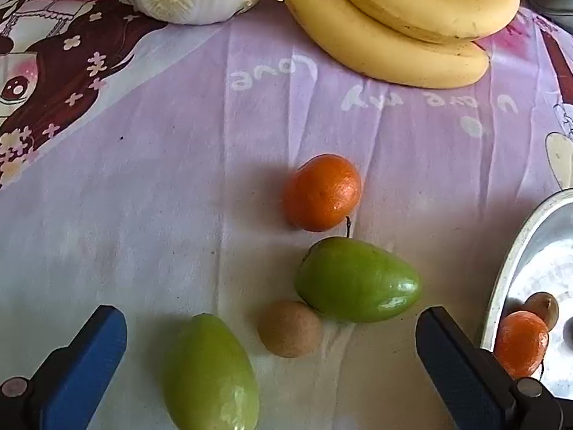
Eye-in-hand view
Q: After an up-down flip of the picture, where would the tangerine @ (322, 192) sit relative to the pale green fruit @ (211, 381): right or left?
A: right
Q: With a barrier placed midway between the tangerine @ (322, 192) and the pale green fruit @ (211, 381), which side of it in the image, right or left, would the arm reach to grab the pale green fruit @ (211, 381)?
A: left
